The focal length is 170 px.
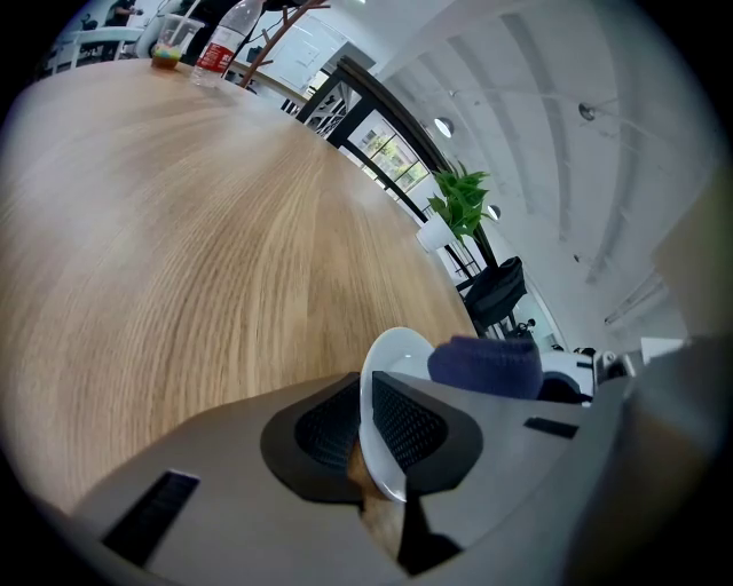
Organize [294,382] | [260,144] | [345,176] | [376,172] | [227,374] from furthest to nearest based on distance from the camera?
[376,172] → [345,176] → [260,144] → [294,382] → [227,374]

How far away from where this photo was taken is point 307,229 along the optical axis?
0.151 metres

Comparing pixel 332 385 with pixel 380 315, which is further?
pixel 380 315

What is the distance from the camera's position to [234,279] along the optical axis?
0.082 m

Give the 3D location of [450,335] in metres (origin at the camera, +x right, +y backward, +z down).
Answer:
(0.158, -0.297, 0.084)

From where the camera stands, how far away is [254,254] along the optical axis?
0.325ft

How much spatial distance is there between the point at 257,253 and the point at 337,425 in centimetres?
11.2

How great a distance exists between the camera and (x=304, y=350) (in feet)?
0.308

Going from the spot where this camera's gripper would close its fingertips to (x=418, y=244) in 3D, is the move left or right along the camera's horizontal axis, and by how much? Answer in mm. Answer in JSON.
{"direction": "right", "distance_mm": 146}

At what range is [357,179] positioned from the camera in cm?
39.3

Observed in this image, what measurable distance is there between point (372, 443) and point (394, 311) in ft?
0.418

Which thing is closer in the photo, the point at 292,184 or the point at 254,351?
the point at 254,351

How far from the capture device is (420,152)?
568 mm

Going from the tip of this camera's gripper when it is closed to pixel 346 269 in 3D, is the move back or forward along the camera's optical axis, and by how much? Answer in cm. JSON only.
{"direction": "forward", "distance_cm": 5.4}

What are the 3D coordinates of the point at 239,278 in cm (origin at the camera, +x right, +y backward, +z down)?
(-7.1, -8.5, -0.7)

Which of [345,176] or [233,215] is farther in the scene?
[345,176]

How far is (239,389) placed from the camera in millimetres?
60

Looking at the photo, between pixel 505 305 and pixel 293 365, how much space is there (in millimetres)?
1472

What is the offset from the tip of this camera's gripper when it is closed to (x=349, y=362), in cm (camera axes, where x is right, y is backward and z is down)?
(-1.9, -0.3, -0.4)

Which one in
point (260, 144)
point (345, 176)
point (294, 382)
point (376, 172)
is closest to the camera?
point (294, 382)

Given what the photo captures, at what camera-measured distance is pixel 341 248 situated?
17.7cm

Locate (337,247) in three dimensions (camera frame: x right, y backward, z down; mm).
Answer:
(-29, -171, -44)

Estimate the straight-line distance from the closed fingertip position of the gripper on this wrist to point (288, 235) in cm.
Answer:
12.3

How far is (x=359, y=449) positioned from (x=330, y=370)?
0.059 metres

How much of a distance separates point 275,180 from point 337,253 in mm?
105

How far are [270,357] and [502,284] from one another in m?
1.398

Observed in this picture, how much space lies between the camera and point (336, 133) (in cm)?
49.5
